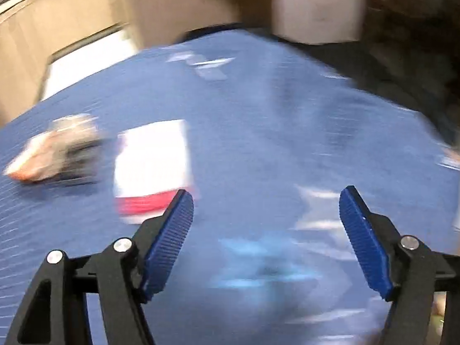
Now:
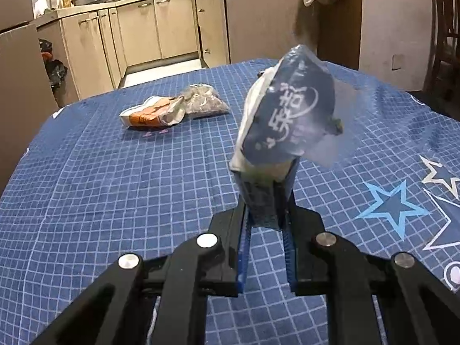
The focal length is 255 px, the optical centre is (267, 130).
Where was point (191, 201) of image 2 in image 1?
hidden
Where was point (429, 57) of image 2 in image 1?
[359, 4]
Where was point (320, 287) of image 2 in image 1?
on the gripper
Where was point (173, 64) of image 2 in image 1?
[96, 41]
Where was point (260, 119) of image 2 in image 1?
moved
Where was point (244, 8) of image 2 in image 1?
out of view
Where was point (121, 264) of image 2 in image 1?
on the gripper
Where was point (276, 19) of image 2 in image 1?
out of view
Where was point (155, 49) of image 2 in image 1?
[76, 29]
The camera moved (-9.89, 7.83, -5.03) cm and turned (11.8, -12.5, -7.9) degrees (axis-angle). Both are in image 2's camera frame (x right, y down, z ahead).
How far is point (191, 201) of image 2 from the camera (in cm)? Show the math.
Same point in image 1: hidden, so can't triangulate
Depth by eye ≈ 23.2 cm
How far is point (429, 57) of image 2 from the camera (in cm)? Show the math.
Same point in image 1: (359, 4)
Lens distortion: too large to triangulate
Depth by eye ≈ 139.1 cm
